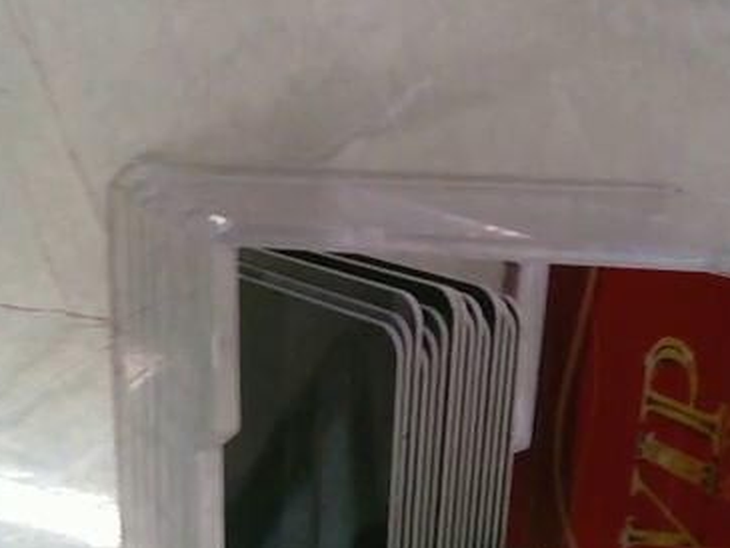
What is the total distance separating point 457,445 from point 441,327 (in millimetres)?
14

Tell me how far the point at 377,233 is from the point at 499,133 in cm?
2.6

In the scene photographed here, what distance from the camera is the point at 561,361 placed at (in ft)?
0.358

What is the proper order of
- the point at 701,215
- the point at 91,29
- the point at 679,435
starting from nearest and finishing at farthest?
the point at 679,435 < the point at 91,29 < the point at 701,215

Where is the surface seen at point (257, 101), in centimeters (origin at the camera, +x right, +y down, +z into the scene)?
(-1.7, -2.7, 12.5)

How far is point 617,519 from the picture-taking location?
0.099 m

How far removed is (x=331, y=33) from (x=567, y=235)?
52 millimetres

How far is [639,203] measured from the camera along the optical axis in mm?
137

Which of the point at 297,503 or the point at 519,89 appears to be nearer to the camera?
the point at 297,503

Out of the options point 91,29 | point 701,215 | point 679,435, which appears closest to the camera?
point 679,435

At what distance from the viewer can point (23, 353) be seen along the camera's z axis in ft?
0.419

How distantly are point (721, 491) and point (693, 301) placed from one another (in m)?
0.022

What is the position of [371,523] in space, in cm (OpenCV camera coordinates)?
(0.1, 2.7, 8.4)

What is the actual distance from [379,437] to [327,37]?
6.9 centimetres

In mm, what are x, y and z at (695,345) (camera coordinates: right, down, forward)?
(38, 8, 89)

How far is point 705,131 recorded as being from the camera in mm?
136

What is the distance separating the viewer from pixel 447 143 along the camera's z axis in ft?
0.427

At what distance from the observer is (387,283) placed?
83 millimetres

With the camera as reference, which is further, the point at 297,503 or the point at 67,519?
the point at 67,519

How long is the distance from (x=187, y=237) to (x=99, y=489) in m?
0.047

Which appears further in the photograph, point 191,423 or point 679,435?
point 191,423

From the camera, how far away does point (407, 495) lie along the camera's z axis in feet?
0.266

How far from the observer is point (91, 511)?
13.5cm
